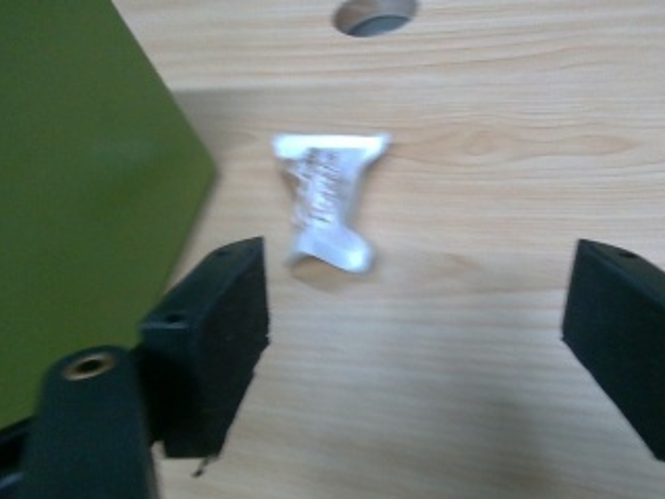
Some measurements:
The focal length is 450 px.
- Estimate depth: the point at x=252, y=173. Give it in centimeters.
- The depth is 20.6 cm.
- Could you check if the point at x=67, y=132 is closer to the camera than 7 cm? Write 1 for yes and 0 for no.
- 0
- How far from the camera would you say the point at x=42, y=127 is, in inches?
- About 5.0 in.
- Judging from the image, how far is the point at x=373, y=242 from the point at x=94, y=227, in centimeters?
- I get 9.2 cm.
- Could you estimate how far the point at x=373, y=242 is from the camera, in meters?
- I'd say 0.170 m.
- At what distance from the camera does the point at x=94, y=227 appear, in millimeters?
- Roughly 145 mm.
